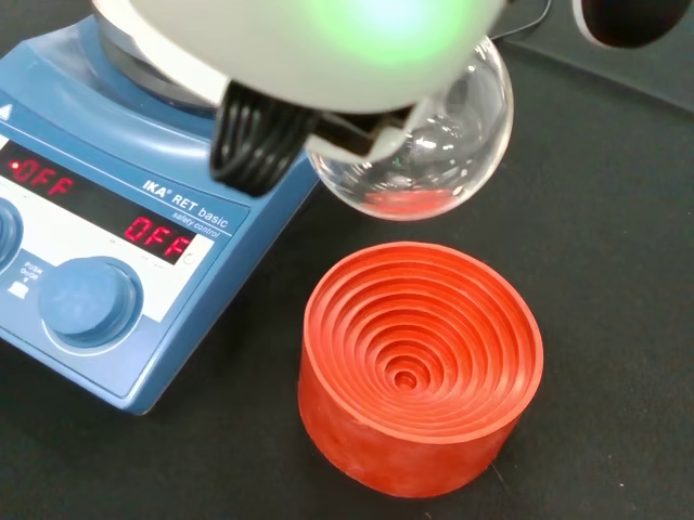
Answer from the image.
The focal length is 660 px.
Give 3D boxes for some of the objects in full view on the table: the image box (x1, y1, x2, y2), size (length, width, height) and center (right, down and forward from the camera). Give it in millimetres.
1. red round flask stand: [299, 243, 543, 498]; [95, 90, 47]; [27, 45, 277] mm

